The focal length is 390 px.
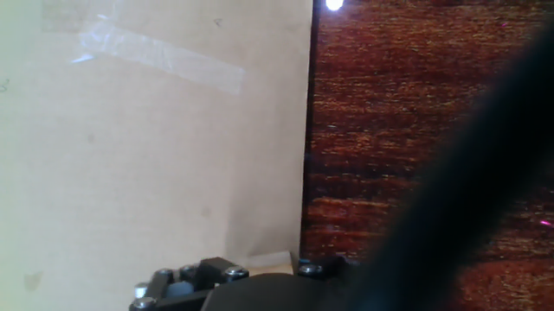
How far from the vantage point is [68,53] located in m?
0.271

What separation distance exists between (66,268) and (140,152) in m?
0.098

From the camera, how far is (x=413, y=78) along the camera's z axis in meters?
0.272

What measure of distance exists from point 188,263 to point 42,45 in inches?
7.15

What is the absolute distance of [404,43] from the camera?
0.272m

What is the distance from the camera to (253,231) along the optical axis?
0.273 meters

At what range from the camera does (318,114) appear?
0.275 m

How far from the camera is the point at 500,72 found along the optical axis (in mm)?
268

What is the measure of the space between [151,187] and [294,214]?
0.102m

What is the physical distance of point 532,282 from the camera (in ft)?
0.896

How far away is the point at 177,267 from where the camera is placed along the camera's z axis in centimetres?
27.4

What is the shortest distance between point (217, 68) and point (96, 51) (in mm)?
84

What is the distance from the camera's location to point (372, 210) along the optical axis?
0.276 m

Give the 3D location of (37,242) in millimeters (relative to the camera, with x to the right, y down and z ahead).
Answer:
(-170, 64, 277)

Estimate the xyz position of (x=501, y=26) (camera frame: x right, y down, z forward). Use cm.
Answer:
(15.2, -8.6, 26.9)

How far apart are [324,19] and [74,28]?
0.173m

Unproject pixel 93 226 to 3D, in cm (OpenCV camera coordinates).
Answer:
(-13.0, 5.2, 27.5)

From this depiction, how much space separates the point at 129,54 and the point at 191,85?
48 mm
